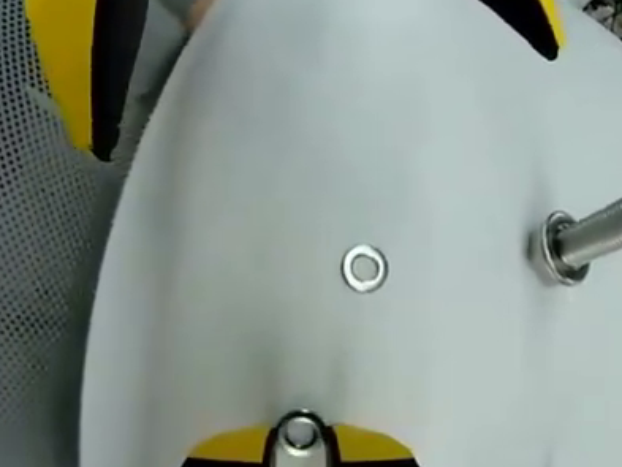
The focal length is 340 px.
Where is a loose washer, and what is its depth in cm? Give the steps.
Pixel: (366, 269)
Edge pixels: (346, 251), (381, 286)
Apparent span = √((381 − 346)² + (286 − 251)²) = 49 px
Actual span ≈ 2.0 cm
Distance from the camera = focal length × actual span / apparent span = 340 × 2.0 / 49 = 13.9 cm
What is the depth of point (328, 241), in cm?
13.7
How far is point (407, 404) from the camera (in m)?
0.124
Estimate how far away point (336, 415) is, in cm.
12.4
